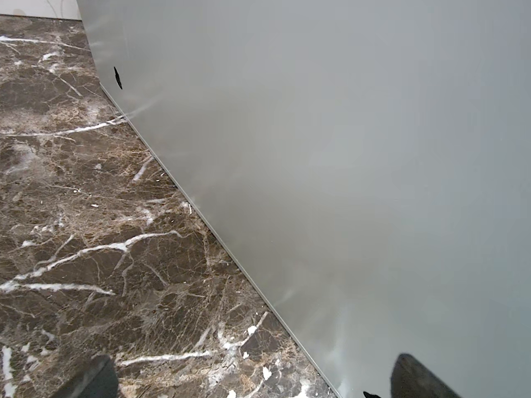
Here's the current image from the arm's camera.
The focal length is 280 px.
- the marble approach depth from the fingertips: 17.2 centimeters
- the marble lateral offset from jaws: Left: 20.8 centimeters
